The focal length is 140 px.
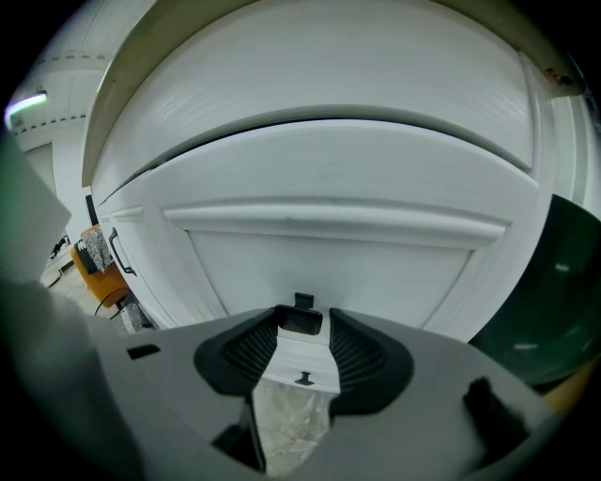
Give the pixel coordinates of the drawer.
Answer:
(329, 258)

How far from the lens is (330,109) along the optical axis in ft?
0.167

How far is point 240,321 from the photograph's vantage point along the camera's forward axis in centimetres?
7.9
